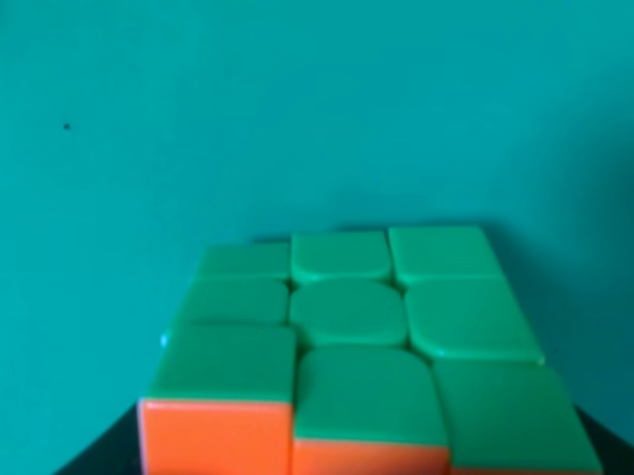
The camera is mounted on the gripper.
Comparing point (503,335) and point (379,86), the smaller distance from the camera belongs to point (503,335).
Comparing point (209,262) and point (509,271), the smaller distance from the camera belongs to point (209,262).
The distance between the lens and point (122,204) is 129 mm.
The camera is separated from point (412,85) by 119 mm.
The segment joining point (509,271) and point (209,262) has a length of 69 mm.
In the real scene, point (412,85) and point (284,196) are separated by 35 mm, point to point.
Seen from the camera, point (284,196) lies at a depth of 128 mm.
